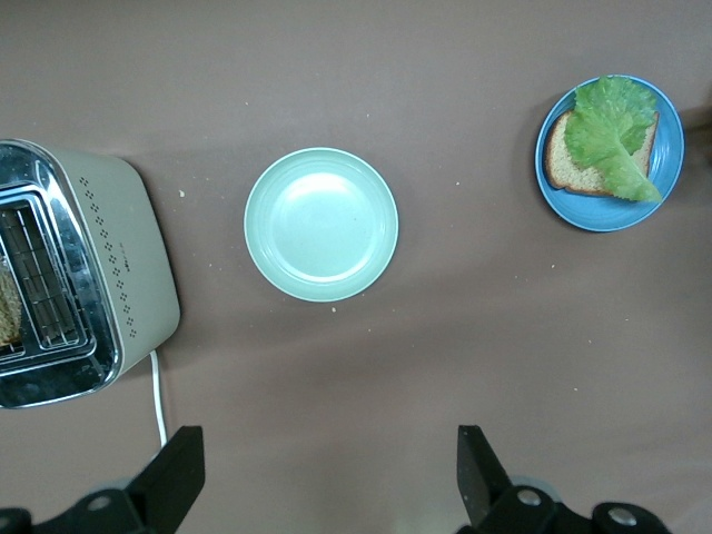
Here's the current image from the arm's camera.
In a straight line, is the toaster located at (90, 299) more than 20 centimeters from where the gripper's fingertips are?
yes
To steer the gripper away from the blue plate located at (319, 211), which vertical direction in the image is correct?
down
In the photo, is the blue plate located at (319, 211) right or left of the toaster located at (90, 299)?
right
